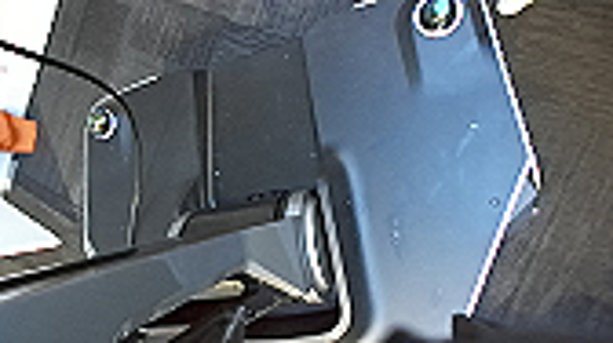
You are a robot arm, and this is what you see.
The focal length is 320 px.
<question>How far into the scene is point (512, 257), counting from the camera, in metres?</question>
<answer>0.629 metres</answer>
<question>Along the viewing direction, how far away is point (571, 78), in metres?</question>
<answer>0.598 metres</answer>
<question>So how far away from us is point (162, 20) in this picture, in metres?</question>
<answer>0.838 metres</answer>
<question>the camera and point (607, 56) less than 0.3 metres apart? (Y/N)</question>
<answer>N</answer>
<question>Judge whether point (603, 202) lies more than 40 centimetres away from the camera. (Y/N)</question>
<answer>Y</answer>
